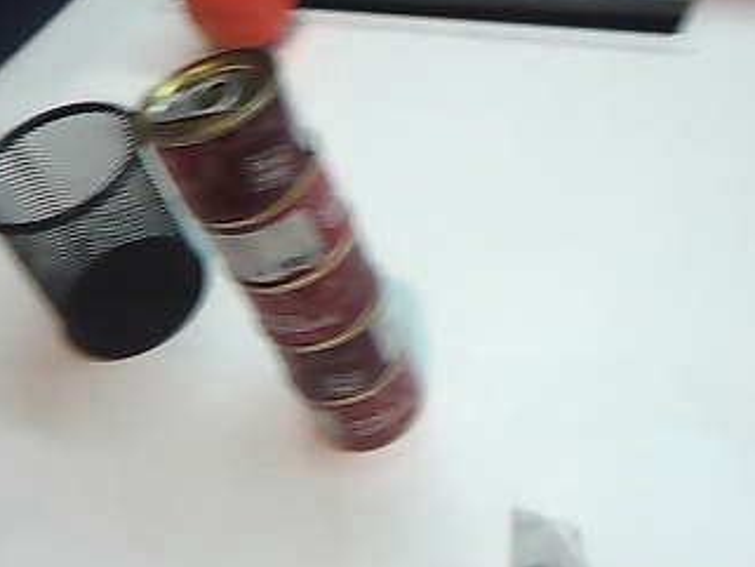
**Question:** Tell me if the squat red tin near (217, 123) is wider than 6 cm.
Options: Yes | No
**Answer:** No

